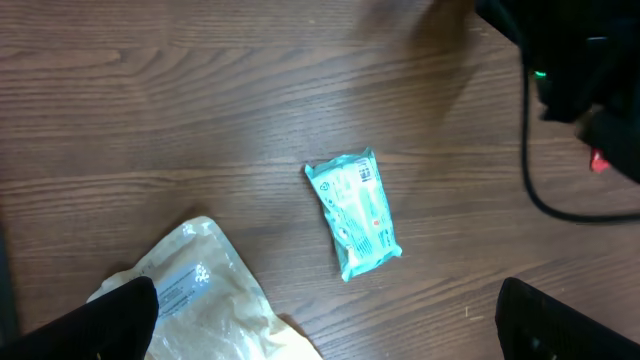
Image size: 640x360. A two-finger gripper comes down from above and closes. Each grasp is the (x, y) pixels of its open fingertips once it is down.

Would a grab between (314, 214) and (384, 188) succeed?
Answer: Yes

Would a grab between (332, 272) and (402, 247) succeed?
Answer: No

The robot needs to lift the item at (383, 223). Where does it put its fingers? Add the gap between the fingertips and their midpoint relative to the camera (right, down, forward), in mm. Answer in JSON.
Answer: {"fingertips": [[316, 225], [389, 200]], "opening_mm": 90, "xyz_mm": [36, 36, 367]}

